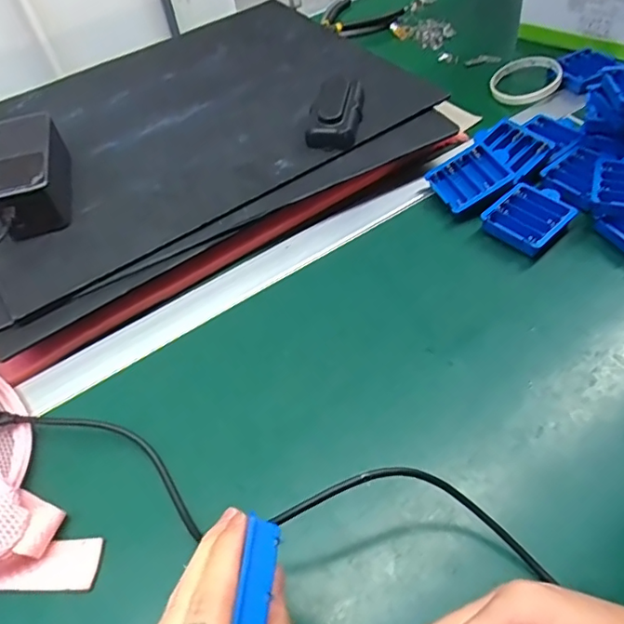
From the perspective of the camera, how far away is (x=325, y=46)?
677 mm

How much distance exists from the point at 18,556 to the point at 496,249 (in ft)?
1.429

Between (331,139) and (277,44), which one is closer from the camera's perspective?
(331,139)

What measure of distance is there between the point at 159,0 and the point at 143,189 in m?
0.686

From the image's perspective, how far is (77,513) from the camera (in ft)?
1.291

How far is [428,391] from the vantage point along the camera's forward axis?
1.393 feet

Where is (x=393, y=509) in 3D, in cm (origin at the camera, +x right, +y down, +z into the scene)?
(5.5, 13.1, 37.0)

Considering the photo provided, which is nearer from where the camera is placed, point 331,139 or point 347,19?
point 331,139

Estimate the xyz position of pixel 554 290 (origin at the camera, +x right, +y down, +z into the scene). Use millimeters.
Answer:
(206, -18, 463)

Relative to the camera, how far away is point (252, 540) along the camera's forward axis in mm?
253

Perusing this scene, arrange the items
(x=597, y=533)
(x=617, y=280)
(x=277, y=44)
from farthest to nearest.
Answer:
(x=277, y=44) > (x=617, y=280) > (x=597, y=533)

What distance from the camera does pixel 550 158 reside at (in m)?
0.549

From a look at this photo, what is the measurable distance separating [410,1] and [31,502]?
80.8cm

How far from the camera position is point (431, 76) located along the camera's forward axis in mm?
749

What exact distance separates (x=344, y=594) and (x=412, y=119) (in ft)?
1.453

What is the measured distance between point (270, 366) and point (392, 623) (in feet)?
0.688

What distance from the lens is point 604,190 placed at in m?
0.490

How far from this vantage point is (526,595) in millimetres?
249

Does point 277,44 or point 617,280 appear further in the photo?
point 277,44

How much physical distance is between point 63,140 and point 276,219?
9.76 inches

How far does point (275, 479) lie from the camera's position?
38.9 cm

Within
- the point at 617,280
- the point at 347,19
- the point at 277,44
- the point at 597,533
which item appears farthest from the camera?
the point at 347,19

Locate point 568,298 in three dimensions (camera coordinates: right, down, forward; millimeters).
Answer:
(215, -12, 456)
